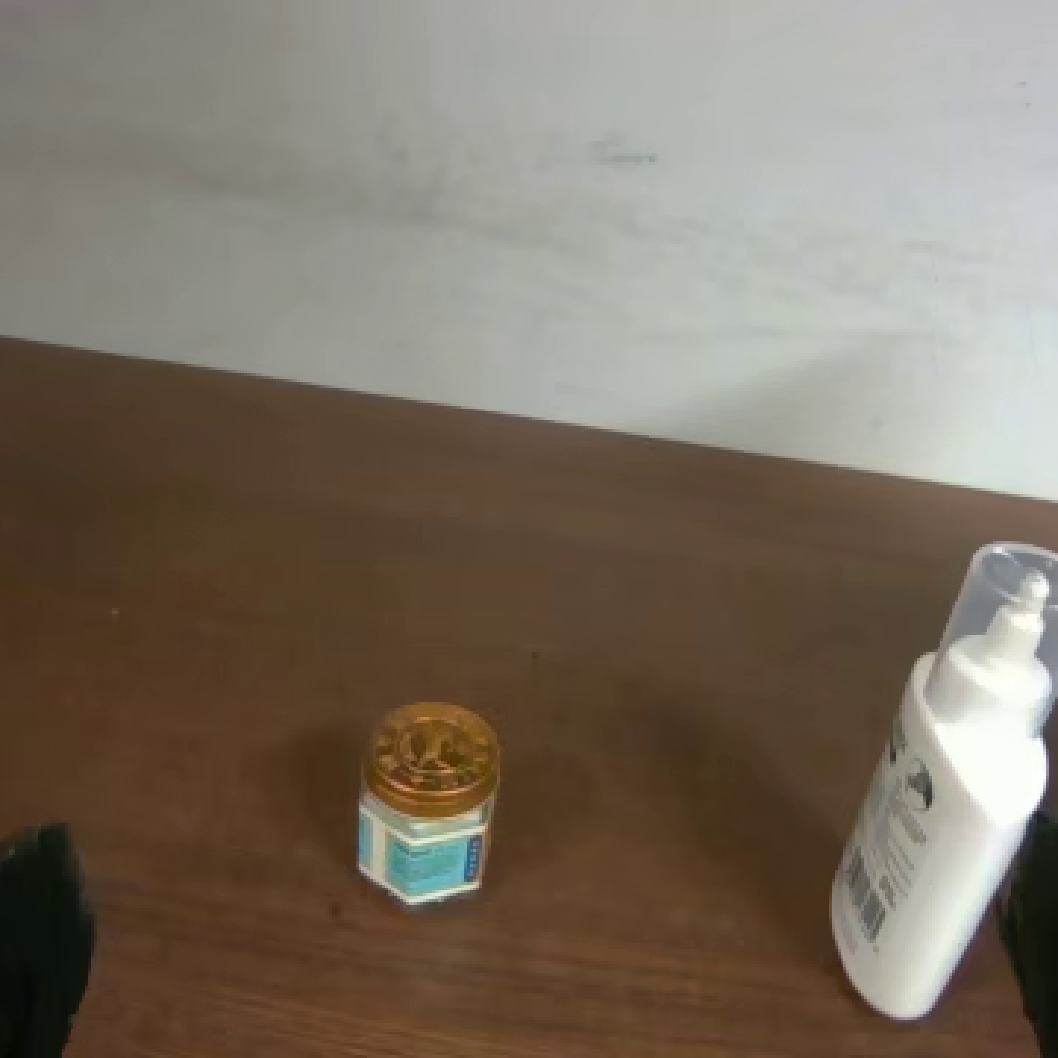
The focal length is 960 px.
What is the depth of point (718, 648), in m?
0.433
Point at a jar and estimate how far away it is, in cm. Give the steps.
Location: (433, 753)
Opposite edges: (419, 905), (436, 702)
Span in pixels = √((436 − 419)² + (905 − 702)²) = 204 px
Actual span ≈ 6.0 cm
Distance from the camera = focal length × actual span ÷ span in pixels = 960 × 6.0 ÷ 204 = 28.2 cm
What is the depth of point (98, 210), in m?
0.620
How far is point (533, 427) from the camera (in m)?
0.631
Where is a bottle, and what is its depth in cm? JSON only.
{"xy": [956, 789], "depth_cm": 23.1}
